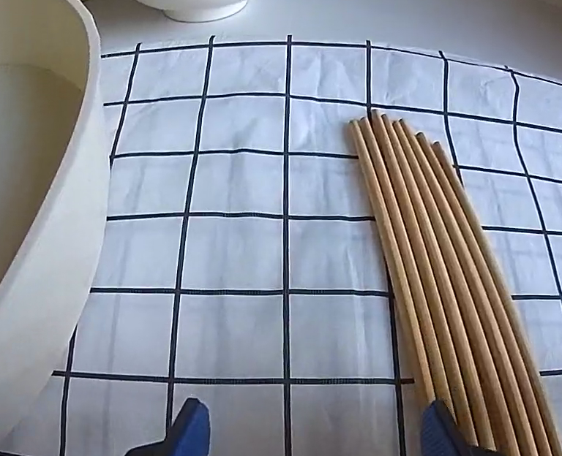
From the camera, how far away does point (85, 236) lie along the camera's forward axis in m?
0.153

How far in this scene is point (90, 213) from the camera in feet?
0.510

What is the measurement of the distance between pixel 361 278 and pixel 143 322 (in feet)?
0.318

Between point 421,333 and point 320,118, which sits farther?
point 320,118

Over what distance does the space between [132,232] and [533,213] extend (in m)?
0.211

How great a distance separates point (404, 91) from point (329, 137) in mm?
58

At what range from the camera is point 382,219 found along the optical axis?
0.207 meters

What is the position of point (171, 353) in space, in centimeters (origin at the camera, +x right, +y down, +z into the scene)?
(-4.6, 5.0, 17.6)

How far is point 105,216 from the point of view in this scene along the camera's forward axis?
191mm

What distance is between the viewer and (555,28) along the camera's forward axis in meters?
0.348

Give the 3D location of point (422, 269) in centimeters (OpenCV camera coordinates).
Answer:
(6.4, 1.8, 19.5)

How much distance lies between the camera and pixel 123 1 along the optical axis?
0.326 metres

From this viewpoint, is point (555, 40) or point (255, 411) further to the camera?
point (555, 40)

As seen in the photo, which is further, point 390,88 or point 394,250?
point 390,88

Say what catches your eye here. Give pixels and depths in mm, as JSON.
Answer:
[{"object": "desk", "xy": [390, 2], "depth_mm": 332}, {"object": "white checked cloth", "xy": [272, 213], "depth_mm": 213}, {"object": "white tub", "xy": [75, 213], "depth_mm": 137}]

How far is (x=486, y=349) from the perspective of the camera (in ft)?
0.573

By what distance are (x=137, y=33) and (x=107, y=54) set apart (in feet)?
0.172

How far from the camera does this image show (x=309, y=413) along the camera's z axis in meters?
0.164
